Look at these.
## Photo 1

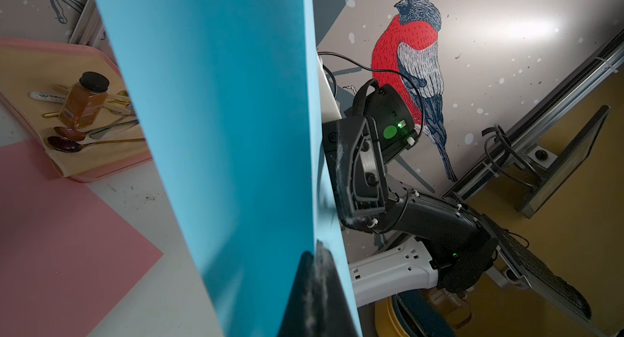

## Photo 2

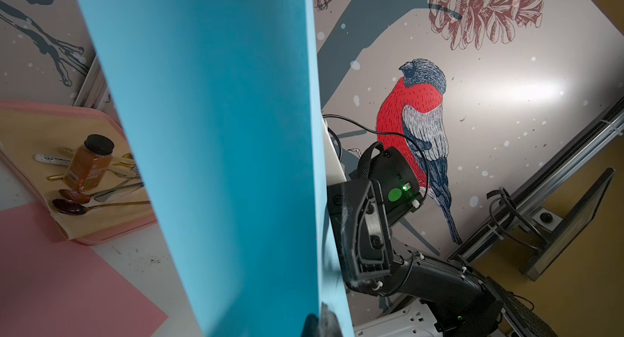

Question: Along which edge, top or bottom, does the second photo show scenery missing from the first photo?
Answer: top

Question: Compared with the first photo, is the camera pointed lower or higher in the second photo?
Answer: higher

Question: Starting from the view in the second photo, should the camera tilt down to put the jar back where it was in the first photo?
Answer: yes

